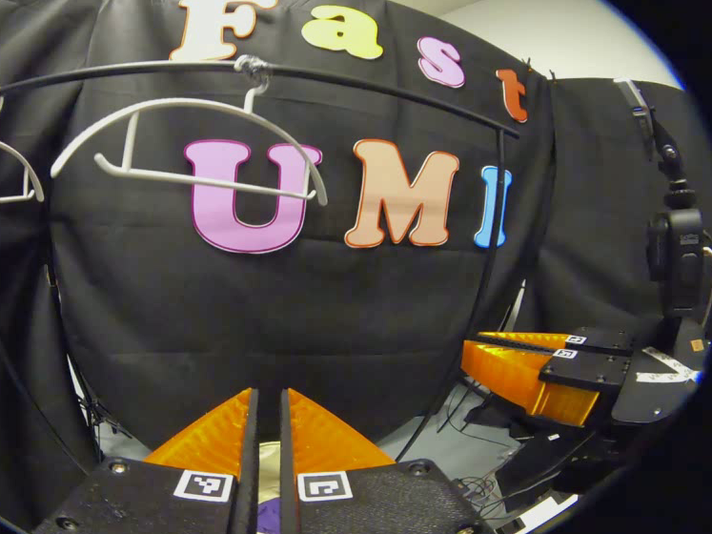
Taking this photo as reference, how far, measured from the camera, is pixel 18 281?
1.023 feet

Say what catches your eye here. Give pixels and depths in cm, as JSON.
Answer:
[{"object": "rail", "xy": [333, 78], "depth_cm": 32.8}]

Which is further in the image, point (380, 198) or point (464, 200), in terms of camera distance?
point (464, 200)

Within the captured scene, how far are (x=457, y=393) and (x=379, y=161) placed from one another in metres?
1.49

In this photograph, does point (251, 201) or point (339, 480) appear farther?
point (251, 201)

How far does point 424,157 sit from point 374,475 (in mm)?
811

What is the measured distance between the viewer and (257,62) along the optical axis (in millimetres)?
271

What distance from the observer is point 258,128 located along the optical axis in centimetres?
60.0

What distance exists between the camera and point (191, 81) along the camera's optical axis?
493 mm

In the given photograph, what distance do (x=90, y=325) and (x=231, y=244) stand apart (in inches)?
17.12

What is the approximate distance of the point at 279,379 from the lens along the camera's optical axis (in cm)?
77.2

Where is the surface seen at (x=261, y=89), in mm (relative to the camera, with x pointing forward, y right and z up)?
(290, -96, 239)

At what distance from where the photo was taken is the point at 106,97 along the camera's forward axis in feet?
1.34

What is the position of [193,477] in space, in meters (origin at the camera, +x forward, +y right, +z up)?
(0.060, -0.041, -0.072)

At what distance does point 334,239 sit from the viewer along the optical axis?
728 mm

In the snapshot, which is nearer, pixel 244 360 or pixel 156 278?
pixel 156 278

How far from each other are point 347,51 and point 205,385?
1075 mm

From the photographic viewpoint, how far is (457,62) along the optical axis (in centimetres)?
74.5
